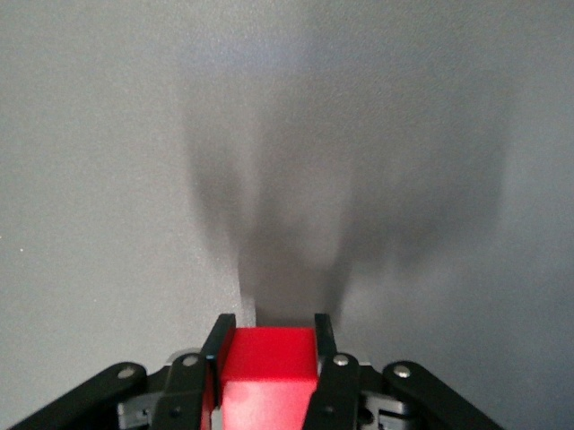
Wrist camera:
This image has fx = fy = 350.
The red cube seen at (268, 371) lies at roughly 0.127 m from the camera.
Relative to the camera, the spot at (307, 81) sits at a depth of 0.149 m.
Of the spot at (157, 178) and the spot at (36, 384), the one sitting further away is the spot at (36, 384).
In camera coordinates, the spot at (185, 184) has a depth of 0.162 m.
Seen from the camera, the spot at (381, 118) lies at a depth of 0.152 m.
